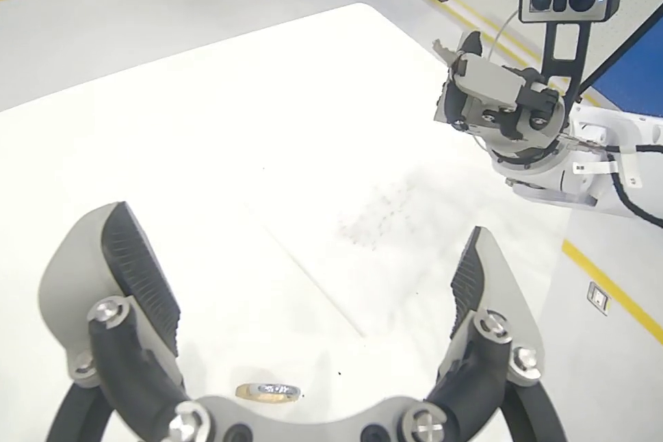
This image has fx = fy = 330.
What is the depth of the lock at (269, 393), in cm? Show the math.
Physical size ≈ 5.5 cm
Opposite edges: (235, 393), (301, 393)
Size in pixels = 301 − 235 = 66 px
Distance = focal length × physical size ÷ size in pixels = 330 × 5.5 ÷ 66 = 27.5 cm
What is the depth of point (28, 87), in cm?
120.3
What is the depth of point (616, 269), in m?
1.580
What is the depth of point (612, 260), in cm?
160.5
